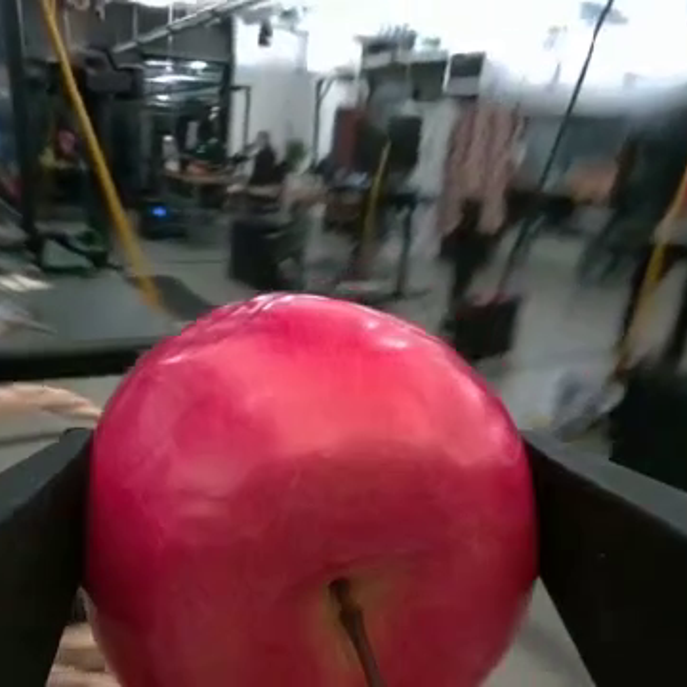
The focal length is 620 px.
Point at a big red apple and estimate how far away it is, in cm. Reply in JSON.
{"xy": [312, 485], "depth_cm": 7.9}
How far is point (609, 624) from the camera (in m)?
0.080
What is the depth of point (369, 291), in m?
4.840
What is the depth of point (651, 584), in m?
0.073
